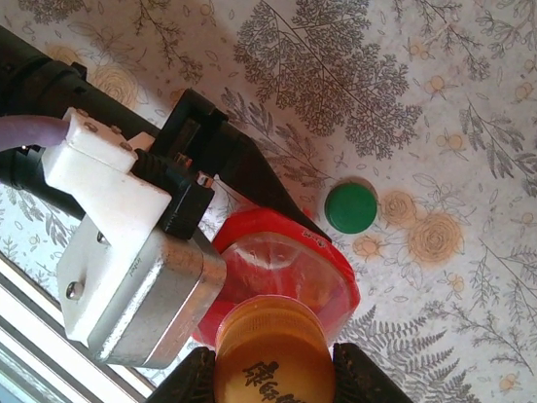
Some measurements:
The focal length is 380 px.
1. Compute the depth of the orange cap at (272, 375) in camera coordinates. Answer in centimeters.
9
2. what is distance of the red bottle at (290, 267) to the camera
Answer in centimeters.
13
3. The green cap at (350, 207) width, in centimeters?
4
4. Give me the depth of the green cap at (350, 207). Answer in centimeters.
30
